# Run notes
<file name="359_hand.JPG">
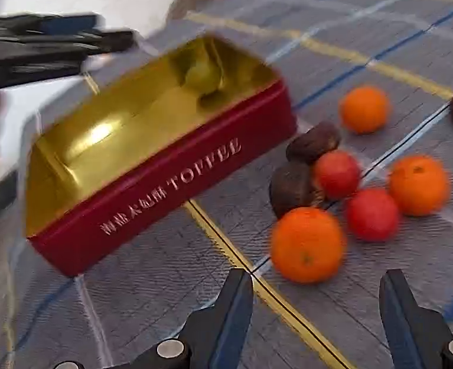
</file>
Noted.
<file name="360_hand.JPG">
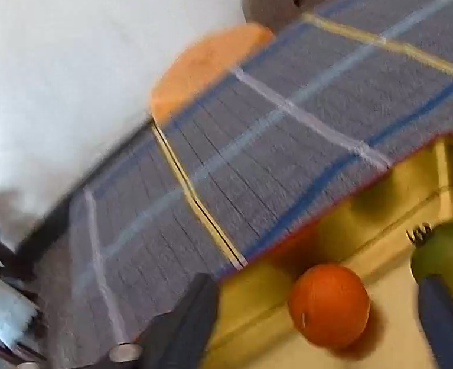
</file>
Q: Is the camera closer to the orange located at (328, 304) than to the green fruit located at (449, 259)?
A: no
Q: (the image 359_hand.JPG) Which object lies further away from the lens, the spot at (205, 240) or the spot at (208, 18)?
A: the spot at (208, 18)
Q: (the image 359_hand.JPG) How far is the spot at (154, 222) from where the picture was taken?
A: around 10.8 in
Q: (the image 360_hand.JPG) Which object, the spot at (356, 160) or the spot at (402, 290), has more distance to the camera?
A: the spot at (356, 160)
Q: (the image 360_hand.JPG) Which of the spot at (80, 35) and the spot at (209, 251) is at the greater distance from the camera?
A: the spot at (80, 35)
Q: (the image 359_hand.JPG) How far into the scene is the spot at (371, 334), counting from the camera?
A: around 6.3 in
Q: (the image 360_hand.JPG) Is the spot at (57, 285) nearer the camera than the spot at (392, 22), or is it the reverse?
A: the spot at (392, 22)
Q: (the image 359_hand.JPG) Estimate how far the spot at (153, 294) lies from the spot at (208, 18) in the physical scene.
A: around 19.5 in
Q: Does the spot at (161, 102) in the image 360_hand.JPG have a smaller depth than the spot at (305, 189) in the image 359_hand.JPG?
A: no
